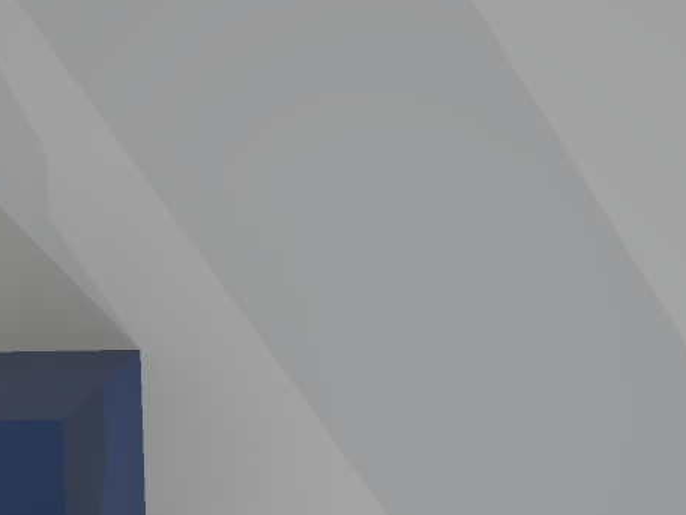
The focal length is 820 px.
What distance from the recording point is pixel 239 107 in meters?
0.149

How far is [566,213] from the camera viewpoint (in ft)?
0.503

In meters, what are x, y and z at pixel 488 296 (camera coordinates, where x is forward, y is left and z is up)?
(0.154, -0.027, -0.007)

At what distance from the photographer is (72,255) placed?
0.491 feet

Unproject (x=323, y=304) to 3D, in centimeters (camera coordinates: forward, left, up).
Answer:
(15.2, 0.4, -0.9)

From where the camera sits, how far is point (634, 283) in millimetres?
155

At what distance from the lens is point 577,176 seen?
0.153 meters

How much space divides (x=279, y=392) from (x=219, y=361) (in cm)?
1.3

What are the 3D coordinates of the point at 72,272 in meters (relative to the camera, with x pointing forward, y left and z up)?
(0.150, 0.050, -0.003)

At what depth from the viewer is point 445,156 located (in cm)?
15.1

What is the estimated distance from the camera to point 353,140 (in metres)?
0.151

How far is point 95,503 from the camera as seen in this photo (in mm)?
118

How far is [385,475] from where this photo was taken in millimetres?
155
